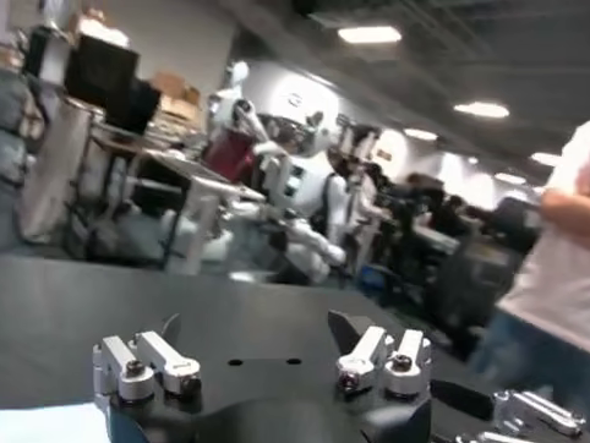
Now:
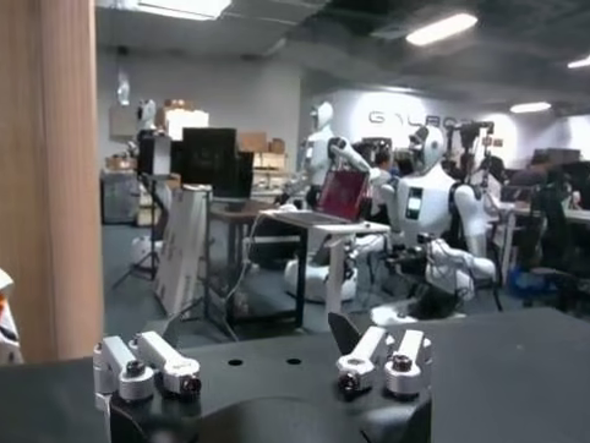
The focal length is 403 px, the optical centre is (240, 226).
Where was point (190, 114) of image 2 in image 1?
[107, 32]
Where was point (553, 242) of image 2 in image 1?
[399, 250]
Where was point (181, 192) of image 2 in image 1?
[67, 107]
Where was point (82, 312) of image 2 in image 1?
out of view
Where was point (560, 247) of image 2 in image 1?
[402, 255]
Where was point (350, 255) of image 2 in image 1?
[223, 216]
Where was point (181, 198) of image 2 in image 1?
[67, 115]
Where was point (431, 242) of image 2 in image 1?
[295, 220]
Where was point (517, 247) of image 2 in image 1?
[373, 248]
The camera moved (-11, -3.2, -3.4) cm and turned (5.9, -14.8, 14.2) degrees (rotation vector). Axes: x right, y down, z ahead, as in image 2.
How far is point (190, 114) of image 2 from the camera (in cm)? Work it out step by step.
In image 1: (107, 32)
Lens distortion: small
With the camera's turn undone = (107, 32) rotated by (-5.9, 14.8, -14.2) degrees = (184, 113)
Parallax in x = 184 - 190 = -6 px, too small to triangulate
Estimated depth ≈ 679.0 cm
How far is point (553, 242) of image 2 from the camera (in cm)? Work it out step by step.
In image 1: (399, 250)
Lens distortion: small
With the camera's turn undone = (399, 250) rotated by (-5.9, 14.8, -14.2) degrees = (544, 238)
Parallax in x = 544 - 553 = -9 px, too small to triangulate
Estimated depth ≈ 270.4 cm
